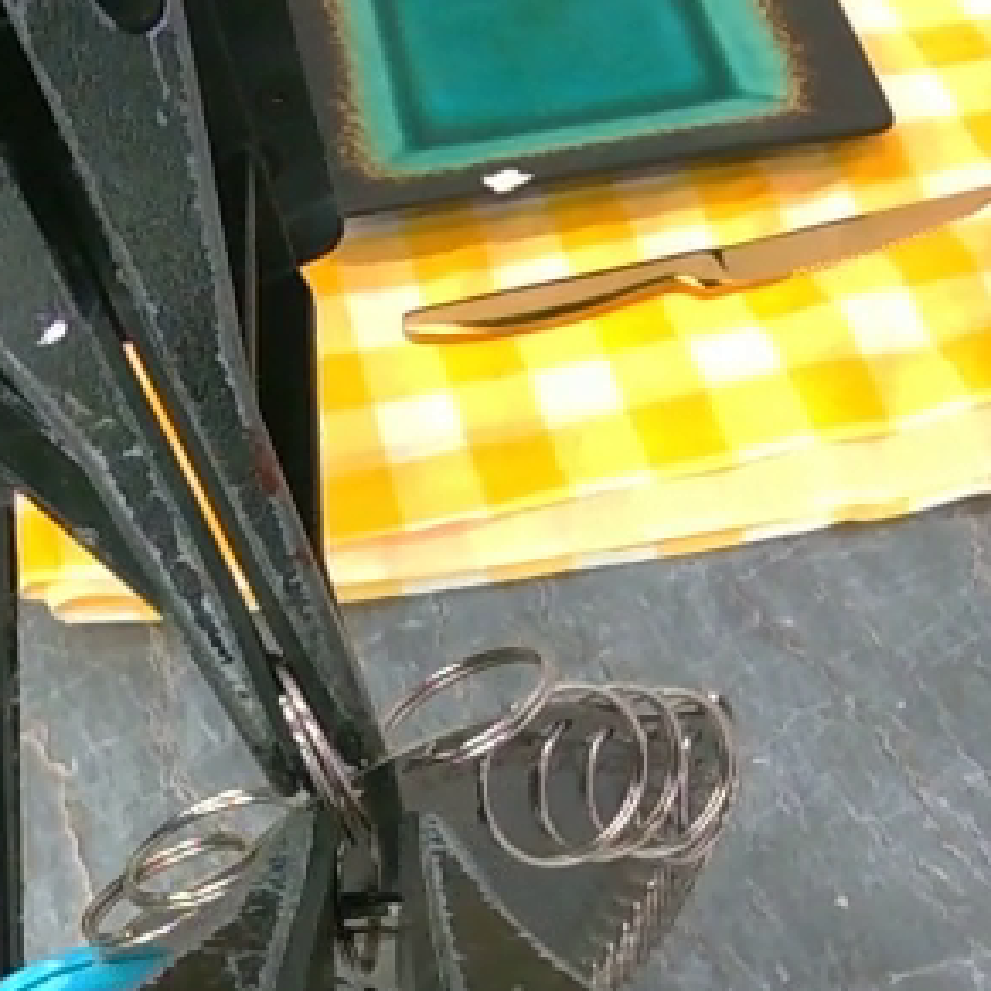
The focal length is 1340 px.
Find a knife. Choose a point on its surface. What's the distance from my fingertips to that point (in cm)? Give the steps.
Where the fingertips would meet: pixel (368, 850), depth ≈ 14.9 cm
Knife: pixel (744, 267), depth ≈ 45.3 cm
Forward = object depth - fingertip depth = 45.3 - 14.9 = 30.4 cm
Right of the fingertips ≈ 12.4 cm
Down from the fingertips ≈ -15.6 cm
Distance = √(forward² + right² + down²) = √(30.4² + 12.4² + (-15.6)²) = 36.3 cm
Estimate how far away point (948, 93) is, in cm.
48.7
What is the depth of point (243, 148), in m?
0.167
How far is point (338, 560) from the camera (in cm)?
40.9
